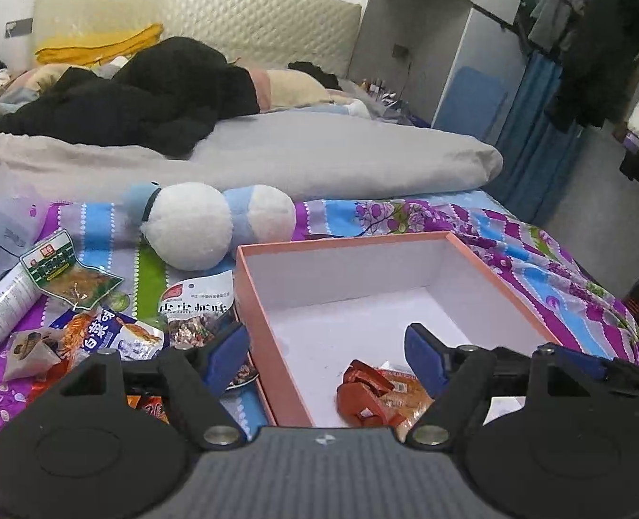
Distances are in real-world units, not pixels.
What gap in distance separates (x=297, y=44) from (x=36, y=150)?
157.4 cm

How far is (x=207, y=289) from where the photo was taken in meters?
0.437

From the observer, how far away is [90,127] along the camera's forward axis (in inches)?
22.22

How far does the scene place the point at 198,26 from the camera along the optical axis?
4.587ft

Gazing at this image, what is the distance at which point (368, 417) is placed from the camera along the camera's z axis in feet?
1.139

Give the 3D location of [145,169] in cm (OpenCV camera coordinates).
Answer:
(-32.3, -16.3, 58.6)

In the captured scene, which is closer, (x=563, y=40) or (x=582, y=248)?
(x=563, y=40)

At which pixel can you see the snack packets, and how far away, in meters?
(377, 395), 0.374 meters

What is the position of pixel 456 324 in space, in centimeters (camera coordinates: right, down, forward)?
(21.8, 10.4, 53.0)

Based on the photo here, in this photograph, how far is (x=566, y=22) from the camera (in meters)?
1.026

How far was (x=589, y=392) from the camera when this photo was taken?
0.064 metres

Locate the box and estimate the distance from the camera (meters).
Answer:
(251, 310), 0.354 meters

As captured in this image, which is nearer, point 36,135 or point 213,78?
point 36,135

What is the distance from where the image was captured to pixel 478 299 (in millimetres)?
485

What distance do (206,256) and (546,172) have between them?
7.689ft

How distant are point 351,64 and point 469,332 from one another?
1896 millimetres

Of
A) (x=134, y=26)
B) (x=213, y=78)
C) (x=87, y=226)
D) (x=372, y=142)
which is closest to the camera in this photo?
(x=87, y=226)

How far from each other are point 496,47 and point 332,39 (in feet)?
3.287

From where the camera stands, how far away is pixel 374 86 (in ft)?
6.575
